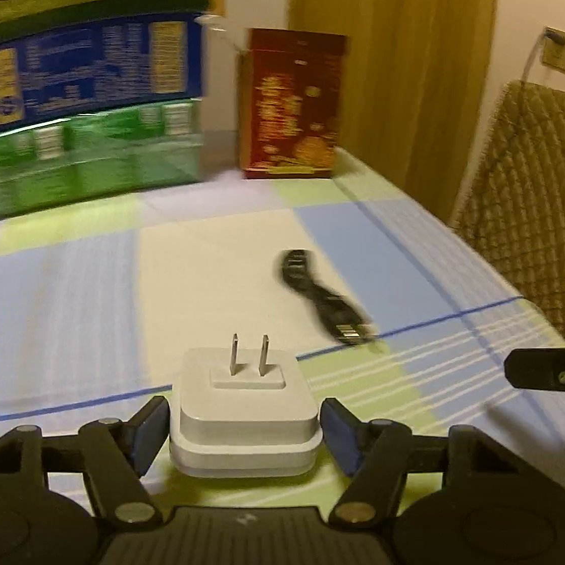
Q: If a robot planned a grasp for the box at pixel x=291, y=72 assuming it was the size of the white charger, would it underestimate or overestimate the object's width?
(1) underestimate
(2) overestimate
A: 1
Q: Scanned at equal distance, which of the white charger or the box at pixel x=291, y=72 would fill more pixels of a time-of-flight sensor's image?
(1) the box
(2) the white charger
A: 1
Q: Suppose the planner mirrors the frame horizontally. Which side, left or right, holds the blue carton at pixel x=145, y=59?
(1) left
(2) right
A: 2
